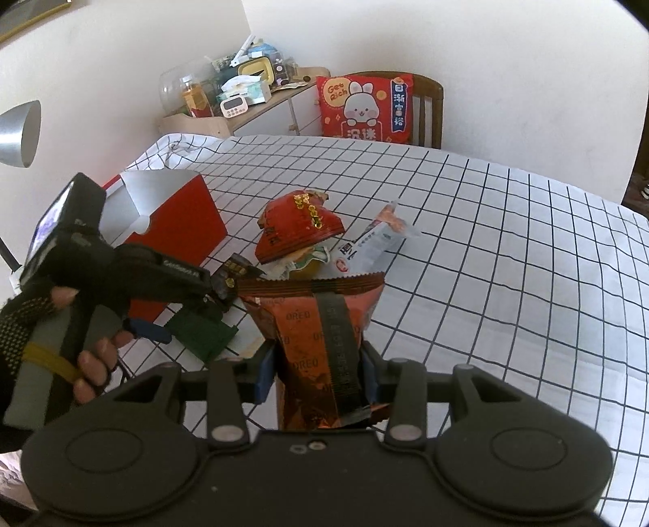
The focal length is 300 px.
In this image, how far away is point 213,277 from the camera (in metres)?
0.338

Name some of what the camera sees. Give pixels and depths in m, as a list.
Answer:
- red cushion (365, 107): 0.934 m
- green packet (198, 334): 0.303 m
- upright brown Oreo packet (312, 320): 0.110 m

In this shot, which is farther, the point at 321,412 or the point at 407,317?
the point at 407,317

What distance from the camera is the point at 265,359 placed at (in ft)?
0.334

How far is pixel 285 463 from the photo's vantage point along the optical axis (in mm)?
49

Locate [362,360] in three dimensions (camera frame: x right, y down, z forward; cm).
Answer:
(1.6, 3.1, 10.7)

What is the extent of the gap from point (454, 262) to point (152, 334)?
13.16 inches

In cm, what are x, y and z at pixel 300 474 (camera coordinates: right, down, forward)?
(-0.3, 3.6, 4.6)

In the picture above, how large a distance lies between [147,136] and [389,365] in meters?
1.056

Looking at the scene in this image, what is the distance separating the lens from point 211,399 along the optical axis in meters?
0.069

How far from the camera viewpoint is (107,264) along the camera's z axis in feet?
0.577

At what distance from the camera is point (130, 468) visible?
4.0 centimetres

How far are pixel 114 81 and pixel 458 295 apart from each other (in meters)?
1.055

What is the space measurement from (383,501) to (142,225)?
60.7 cm

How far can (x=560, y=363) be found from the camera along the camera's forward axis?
21.0 centimetres

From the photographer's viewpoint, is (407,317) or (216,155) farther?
(216,155)

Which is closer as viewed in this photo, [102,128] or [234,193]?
[234,193]

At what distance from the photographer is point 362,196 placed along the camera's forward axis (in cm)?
43.4
